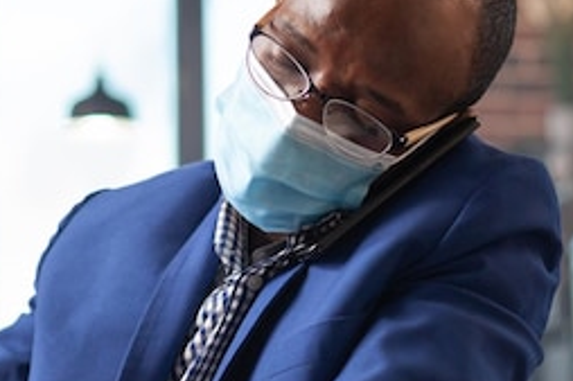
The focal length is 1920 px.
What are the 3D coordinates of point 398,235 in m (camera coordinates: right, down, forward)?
(0.08, 0.03, 1.46)

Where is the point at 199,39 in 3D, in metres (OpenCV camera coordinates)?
(-0.34, -0.60, 7.61)

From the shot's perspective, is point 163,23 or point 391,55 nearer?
point 391,55

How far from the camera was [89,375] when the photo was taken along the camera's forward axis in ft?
5.10

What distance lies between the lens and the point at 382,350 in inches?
53.9

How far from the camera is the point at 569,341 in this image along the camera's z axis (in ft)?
21.0

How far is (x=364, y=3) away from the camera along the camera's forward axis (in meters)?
1.50

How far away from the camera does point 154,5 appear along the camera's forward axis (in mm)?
7614

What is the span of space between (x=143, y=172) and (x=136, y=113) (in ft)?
1.06

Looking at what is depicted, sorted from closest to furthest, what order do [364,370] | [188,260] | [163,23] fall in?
1. [364,370]
2. [188,260]
3. [163,23]

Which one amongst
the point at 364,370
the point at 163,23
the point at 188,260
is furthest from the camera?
the point at 163,23

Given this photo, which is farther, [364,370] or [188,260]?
[188,260]

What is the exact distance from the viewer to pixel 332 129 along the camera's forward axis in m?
1.55

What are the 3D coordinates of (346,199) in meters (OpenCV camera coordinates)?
(0.05, 0.01, 1.57)

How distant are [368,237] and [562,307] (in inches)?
200

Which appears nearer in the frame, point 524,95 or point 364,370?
point 364,370

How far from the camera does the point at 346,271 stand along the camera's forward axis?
4.79ft

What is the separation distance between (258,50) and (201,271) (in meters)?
0.19

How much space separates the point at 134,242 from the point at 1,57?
5.92m

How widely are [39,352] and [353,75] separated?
36 centimetres

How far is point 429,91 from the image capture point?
1.54 metres

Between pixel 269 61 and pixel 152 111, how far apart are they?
19.6ft

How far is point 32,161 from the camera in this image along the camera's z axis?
7.41 metres
